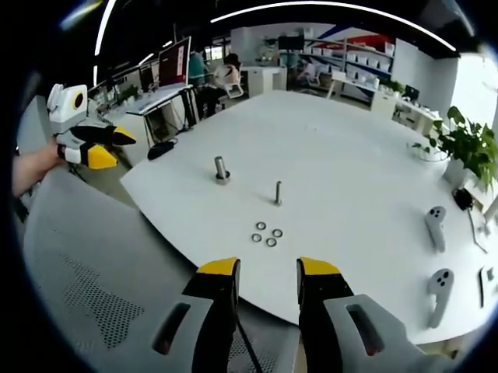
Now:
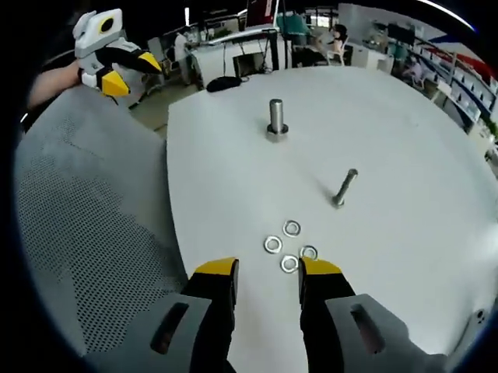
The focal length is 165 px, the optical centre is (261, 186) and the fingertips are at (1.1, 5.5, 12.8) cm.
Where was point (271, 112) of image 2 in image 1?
[216, 166]
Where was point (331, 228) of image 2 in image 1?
[281, 216]
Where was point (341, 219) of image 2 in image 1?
[284, 210]
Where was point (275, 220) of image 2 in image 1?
[249, 226]
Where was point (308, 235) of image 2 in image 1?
[272, 225]
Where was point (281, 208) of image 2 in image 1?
[245, 220]
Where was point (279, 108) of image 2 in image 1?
[221, 161]
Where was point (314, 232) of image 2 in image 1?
[273, 222]
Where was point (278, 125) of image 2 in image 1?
[223, 173]
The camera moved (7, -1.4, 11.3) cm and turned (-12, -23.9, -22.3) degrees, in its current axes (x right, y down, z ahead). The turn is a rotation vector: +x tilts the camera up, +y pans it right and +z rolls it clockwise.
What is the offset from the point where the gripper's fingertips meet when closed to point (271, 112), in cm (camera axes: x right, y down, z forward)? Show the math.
Same point in image 1: (216, 166)
Lens distortion: small
Without the rotation = (216, 166) rotated by (12, 23.9, 22.3) degrees = (303, 128)
Disparity in x = 303 - 271 = 32 px
Pixels from centre = 303 - 261 = 42 px
Depth = (focal length * move right - pixels from centre * move ahead) / disparity = (165 * 7 - 42 * 11.3) / 32 = (1155 - 474.6) / 32 = 680.4 / 32 = 21.3 cm
Right of the camera: about 1.4 cm
Down from the camera: about -10.4 cm
Offset = (right, down, depth) - fingertips = (1.4, -10.4, 21.3) - (1.1, 5.5, 12.8) = (0.3, -15.9, 8.5) cm
Between the fingers? no
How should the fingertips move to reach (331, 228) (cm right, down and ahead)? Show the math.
Same point in image 1: (281, 216)
Lens distortion: too large to triangulate
Depth by eye: about 16.4 cm
Right of the camera: about 7.7 cm
Down from the camera: about 4.6 cm
Offset = (right, down, depth) - fingertips = (7.7, 4.6, 16.4) - (1.1, 5.5, 12.8) = (6.6, -0.9, 3.6) cm
Between the fingers? no
